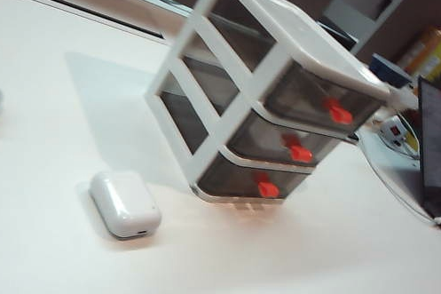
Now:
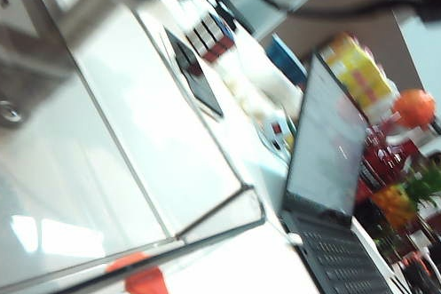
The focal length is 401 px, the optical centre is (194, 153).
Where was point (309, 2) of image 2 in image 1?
[394, 13]
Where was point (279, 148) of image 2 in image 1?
[400, 145]
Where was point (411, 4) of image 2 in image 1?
moved
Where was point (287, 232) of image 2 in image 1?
[433, 217]
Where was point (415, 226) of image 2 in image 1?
out of view
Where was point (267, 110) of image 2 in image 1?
[383, 117]
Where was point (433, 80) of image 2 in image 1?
out of view
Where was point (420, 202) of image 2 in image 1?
out of view
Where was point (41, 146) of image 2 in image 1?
[306, 207]
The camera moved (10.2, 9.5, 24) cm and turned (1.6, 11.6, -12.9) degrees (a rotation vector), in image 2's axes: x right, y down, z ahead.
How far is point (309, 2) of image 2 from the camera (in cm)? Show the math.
In image 1: (394, 13)
Lens distortion: small
Without the rotation = (394, 13) rotated by (-1.6, -11.6, 12.9) degrees = (322, 71)
Disparity in y = 71 − 2 = 69 px
Pixels from centre = 71 − 153 = -82 px
Depth = (focal length × move down − pixels from centre × move ahead) / disparity = (401 × 9.5 − (-82) × 24) / 69 = (3809.5 − (-1968)) / 69 = 5777.5 / 69 = 83.7 cm
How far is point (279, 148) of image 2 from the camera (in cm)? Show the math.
In image 1: (400, 145)
Lens distortion: small
Without the rotation = (400, 145) rotated by (-1.6, -11.6, 12.9) degrees = (302, 190)
Disparity in y = 190 − 148 = 42 px
Pixels from centre = 190 − 153 = 37 px
Depth = (focal length × move down − pixels from centre × move ahead) / disparity = (401 × 9.5 − 37 × 24) / 42 = (3809.5 − 888) / 42 = 2921.5 / 42 = 69.6 cm
